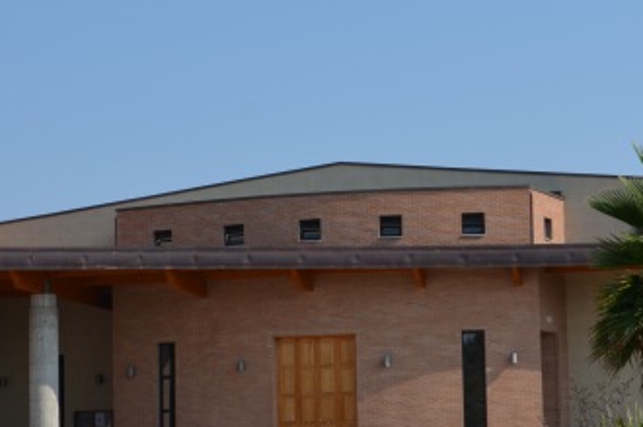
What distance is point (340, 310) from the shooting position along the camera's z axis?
109 feet

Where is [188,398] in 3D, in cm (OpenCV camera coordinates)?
(-266, 368, 3345)

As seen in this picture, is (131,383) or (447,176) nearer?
(131,383)

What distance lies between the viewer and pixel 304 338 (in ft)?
110

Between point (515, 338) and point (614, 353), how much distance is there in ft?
53.8

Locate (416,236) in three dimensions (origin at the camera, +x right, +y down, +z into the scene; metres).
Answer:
(2.01, 0.50, 36.03)

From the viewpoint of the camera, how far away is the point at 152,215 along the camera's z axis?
3807 cm

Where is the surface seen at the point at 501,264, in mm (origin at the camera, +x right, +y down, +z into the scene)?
(3385, 956, 31872)

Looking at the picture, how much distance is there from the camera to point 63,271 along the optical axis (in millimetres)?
31256

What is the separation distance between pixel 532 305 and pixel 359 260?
3604 mm

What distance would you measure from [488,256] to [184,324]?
630 cm

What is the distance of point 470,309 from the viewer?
32.8m

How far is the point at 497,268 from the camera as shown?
107 feet

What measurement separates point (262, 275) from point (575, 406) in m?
6.72

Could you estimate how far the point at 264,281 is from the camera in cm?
3333

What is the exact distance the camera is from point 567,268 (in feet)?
109

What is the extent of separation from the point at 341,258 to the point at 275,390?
332 cm

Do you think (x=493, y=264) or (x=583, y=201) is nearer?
(x=493, y=264)

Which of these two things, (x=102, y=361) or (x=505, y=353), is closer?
(x=505, y=353)

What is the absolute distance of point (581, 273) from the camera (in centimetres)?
3421

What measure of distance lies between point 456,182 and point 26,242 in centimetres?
1129
